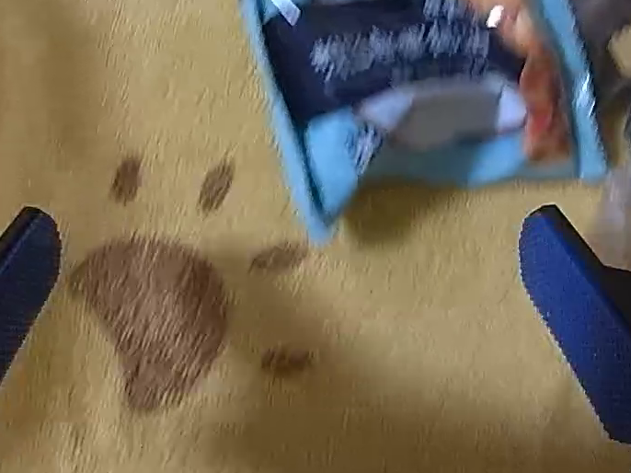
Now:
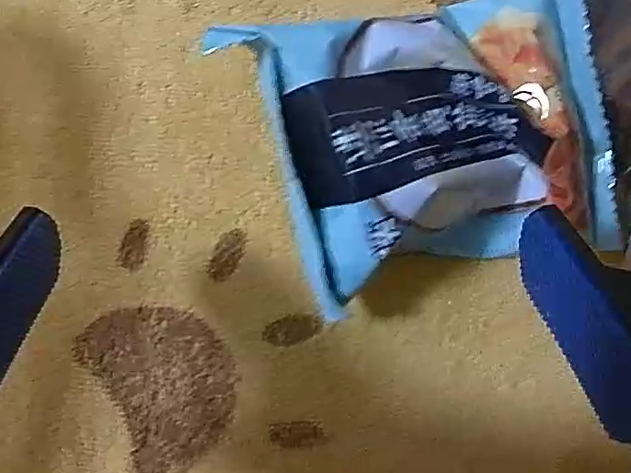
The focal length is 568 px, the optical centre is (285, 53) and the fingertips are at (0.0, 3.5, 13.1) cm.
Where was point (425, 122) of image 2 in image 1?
[401, 39]
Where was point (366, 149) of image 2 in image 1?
[344, 66]
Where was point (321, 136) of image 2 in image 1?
[301, 53]
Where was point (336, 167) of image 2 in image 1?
[316, 87]
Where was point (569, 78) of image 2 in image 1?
[541, 6]
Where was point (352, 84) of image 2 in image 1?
[329, 8]
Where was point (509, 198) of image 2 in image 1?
[489, 123]
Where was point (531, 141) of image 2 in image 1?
[505, 59]
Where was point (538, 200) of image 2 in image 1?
[518, 125]
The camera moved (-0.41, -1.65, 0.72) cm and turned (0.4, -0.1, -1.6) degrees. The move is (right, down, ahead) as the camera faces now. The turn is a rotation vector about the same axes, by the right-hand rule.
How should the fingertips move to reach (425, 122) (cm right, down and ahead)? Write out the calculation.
Same point in image 1: (401, 39)
Lens distortion: small
Without the rotation = (401, 39) rotated by (-0.4, 0.1, 1.6) degrees = (402, 46)
Shift in y = 46 - 122 = -76 px
Pixels from centre = 46 - 53 = -7 px
Depth = (focal length · move down - pixels from centre · move ahead) / shift = (568 · (-1.65) - (-7) · 0.72) / (-76) = (-937.2 - (-5.04)) / (-76) = -932.16 / (-76) = 12.3 cm
Right of the camera = (x - centre x) · depth / focal length = (425 - 285) · 12.3 / 568 = 3.0 cm
Down from the camera = (y - centre y) · depth / focal length = (122 - 53) · 12.3 / 568 = 1.5 cm
Offset = (right, down, depth) - fingertips = (3.0, 1.5, 12.3) - (0.0, 3.5, 13.1) = (3.0, -2.0, -0.8) cm
Would the fingertips close on that exact spot? no
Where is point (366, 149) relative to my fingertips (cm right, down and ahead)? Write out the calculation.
Same point in image 1: (344, 66)
Lens distortion: small
Without the rotation = (344, 66) rotated by (-0.4, 0.1, 1.6) degrees = (345, 72)
Shift in y = 72 - 149 = -77 px
Pixels from centre = 72 - 53 = 19 px
Depth = (focal length · move down - pixels from centre · move ahead) / shift = (568 · (-1.65) - 19 · 0.72) / (-77) = (-937.2 - 13.68) / (-77) = -950.88 / (-77) = 12.3 cm
Right of the camera = (x - centre x) · depth / focal length = (366 - 285) · 12.3 / 568 = 1.8 cm
Down from the camera = (y - centre y) · depth / focal length = (149 - 53) · 12.3 / 568 = 2.1 cm
Offset = (right, down, depth) - fingertips = (1.8, 2.1, 12.3) - (0.0, 3.5, 13.1) = (1.8, -1.4, -0.8) cm
Would the fingertips close on that exact spot? maybe
